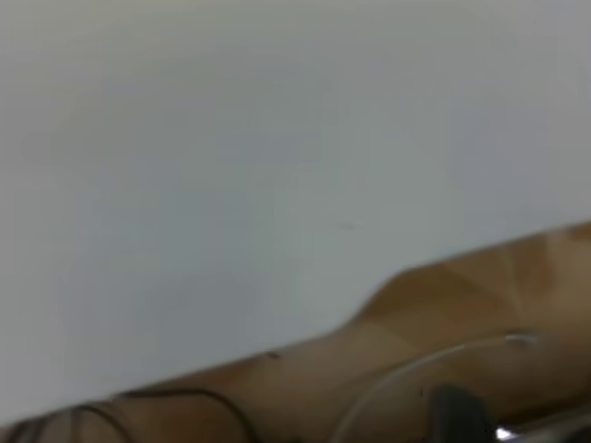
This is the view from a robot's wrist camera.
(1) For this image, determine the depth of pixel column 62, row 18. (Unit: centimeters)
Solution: 42 centimeters or so.
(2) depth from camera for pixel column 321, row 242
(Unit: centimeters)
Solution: Depth: 41 centimeters.
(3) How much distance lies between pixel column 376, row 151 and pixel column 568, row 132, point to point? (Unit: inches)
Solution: approx 4 inches
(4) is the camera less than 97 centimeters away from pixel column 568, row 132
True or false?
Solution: True
